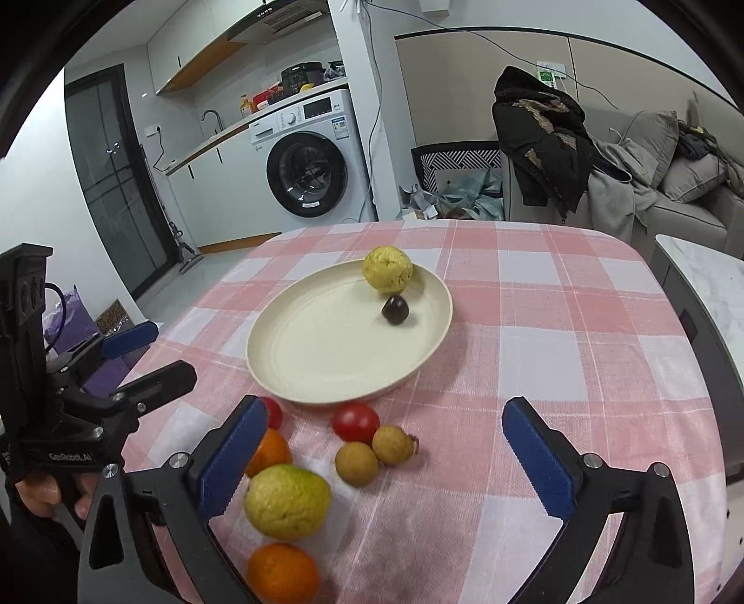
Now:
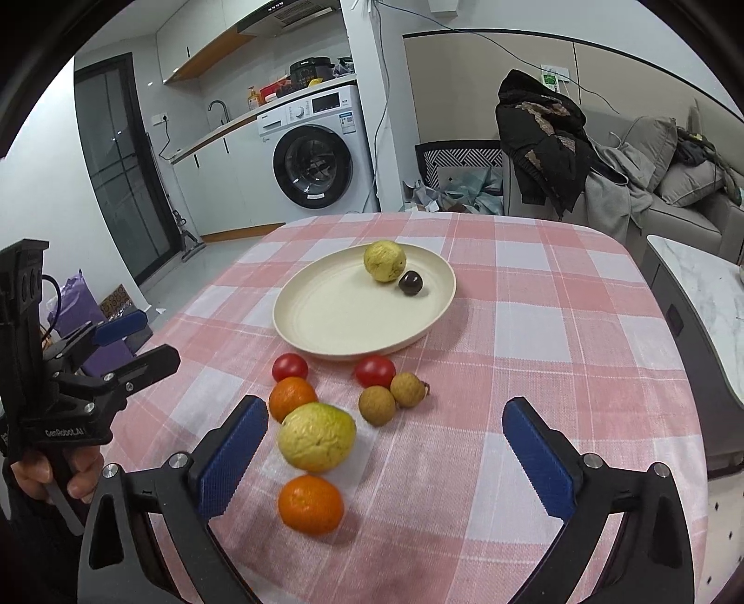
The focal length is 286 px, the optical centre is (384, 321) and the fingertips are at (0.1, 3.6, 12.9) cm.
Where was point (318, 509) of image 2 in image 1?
[287, 584]
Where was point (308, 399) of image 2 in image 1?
[277, 457]
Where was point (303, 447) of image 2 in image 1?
[268, 520]
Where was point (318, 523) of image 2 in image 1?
[288, 598]
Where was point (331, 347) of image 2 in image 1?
[307, 390]
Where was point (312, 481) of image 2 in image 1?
[282, 552]
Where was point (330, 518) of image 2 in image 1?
[303, 593]
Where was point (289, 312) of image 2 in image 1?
[264, 345]
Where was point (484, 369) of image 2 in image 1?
[486, 415]
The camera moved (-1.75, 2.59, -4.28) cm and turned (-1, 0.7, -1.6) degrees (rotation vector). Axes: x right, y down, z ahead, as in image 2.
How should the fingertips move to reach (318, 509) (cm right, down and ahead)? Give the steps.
In image 1: (287, 584)
Lens distortion: too large to triangulate
Estimated depth ~ 14.5 cm
Right of the camera ~ -4.1 cm
Down from the camera ~ 11.6 cm
From the fingertips = (right, down, depth) - fingertips = (-4.1, 11.6, 14.5) - (0.1, 3.6, 12.9) = (-4.2, 8.0, 1.6) cm
Between the fingers? no
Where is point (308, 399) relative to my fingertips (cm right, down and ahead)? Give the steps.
In image 1: (277, 457)
Lens distortion: too large to triangulate
Estimated depth ~ 21.4 cm
Right of the camera ~ -6.1 cm
Down from the camera ~ 6.2 cm
From the fingertips = (right, down, depth) - fingertips = (-6.1, 6.2, 21.4) - (0.1, 3.6, 12.9) = (-6.2, 2.6, 8.5) cm
Between the fingers? no
